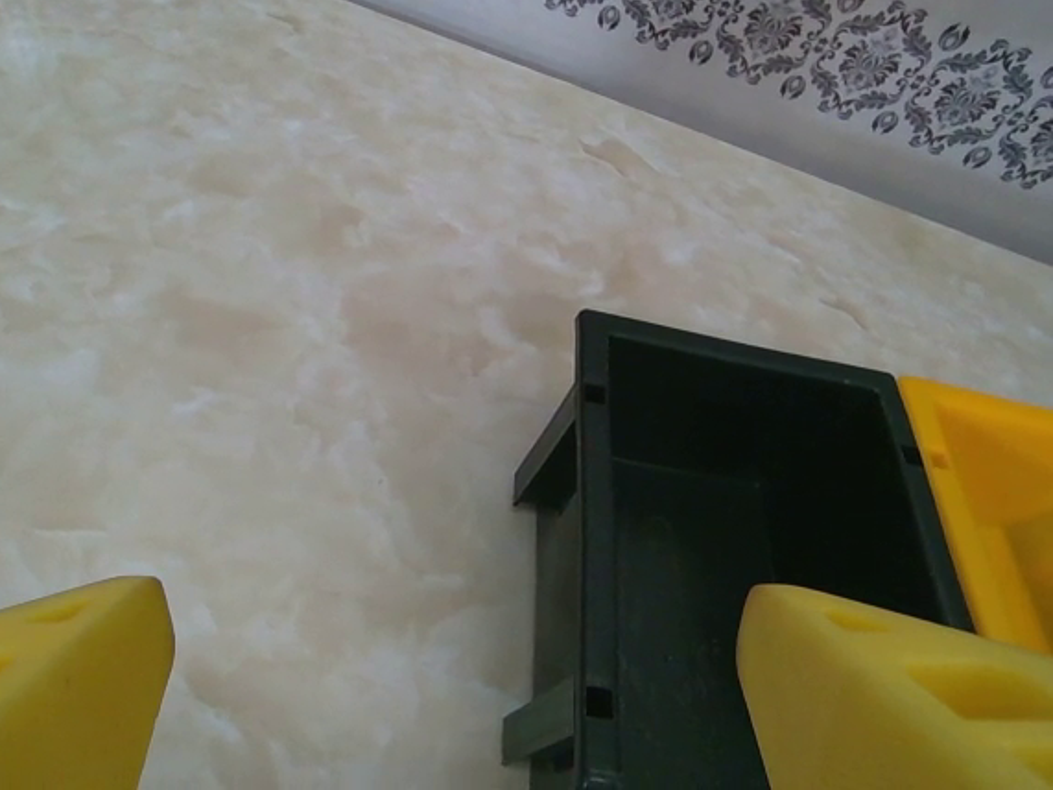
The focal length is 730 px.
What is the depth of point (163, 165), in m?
0.353
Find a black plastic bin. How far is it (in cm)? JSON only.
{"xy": [703, 467], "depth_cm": 29.8}
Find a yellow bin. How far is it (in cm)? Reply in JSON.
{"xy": [985, 447], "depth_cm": 25.6}
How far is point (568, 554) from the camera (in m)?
0.245
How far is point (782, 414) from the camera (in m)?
0.264
